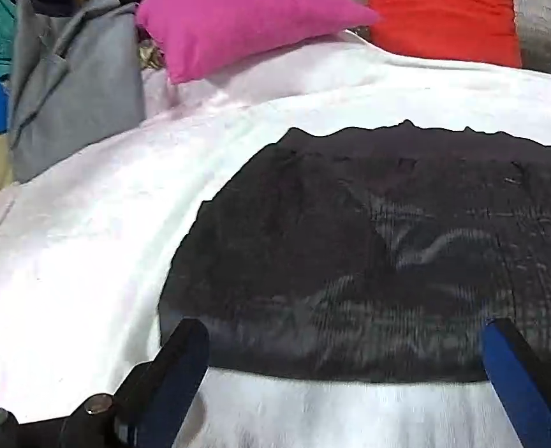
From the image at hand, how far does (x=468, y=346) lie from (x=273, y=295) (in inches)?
5.09

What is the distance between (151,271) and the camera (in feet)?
1.227

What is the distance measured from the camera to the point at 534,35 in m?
0.883

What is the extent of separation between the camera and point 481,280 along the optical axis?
0.239 m

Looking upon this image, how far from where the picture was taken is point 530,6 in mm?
829

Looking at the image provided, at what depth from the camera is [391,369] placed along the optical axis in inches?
8.92

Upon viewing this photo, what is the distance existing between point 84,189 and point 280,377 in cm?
40.4

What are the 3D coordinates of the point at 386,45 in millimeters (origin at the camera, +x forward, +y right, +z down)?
(826, 246, -417)

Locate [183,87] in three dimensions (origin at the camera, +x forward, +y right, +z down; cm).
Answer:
(69.7, -17.9, -25.1)

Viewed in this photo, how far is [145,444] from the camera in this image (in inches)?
2.88

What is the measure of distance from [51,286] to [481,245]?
0.415 metres

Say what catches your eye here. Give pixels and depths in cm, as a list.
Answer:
- white bed cover (44, 263): 40.4 cm
- red pillow (439, 2): 80.2 cm
- dark grey-black garment (444, 263): 25.9 cm
- pink pillow (241, 25): 56.6 cm

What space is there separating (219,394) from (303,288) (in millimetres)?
105

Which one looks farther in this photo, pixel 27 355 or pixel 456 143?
pixel 456 143

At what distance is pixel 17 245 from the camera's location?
17.23 inches

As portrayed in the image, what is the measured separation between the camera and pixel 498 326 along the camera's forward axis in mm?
99

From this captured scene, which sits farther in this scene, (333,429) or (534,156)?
(534,156)

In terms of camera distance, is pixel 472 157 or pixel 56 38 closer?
pixel 472 157
